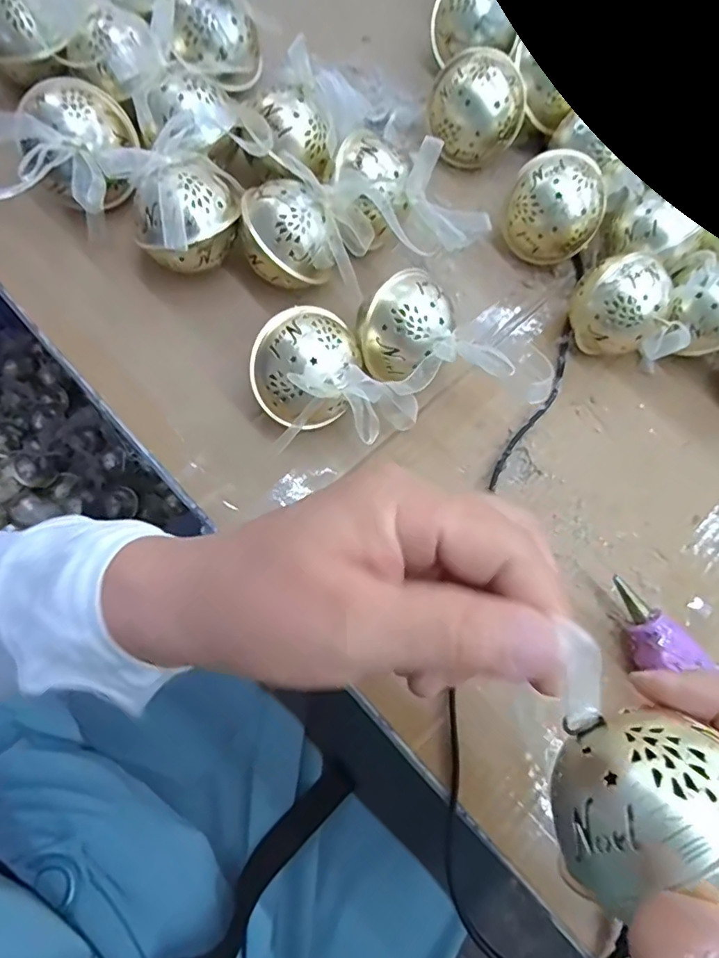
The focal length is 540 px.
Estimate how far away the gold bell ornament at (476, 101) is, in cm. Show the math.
Edge pixels: (475, 46), (475, 170)
Physical span ≈ 7.9 cm
Apparent span = 170 - 46 = 124 px
Distance = focal length × physical span / apparent span = 540 × 7.9 / 124 = 34.4 cm
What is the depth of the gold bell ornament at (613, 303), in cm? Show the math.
Edge pixels: (569, 304), (669, 303)
Physical span ≈ 5.9 cm
Apparent span = √((669 - 569)² + (304 - 303)²) = 100 px
Distance = focal length × physical span / apparent span = 540 × 5.9 / 100 = 31.9 cm
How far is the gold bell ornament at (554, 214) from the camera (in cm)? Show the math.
Edge pixels: (554, 149), (554, 265)
Physical span ≈ 7.2 cm
Apparent span = 265 - 149 = 116 px
Distance = focal length × physical span / apparent span = 540 × 7.2 / 116 = 33.5 cm
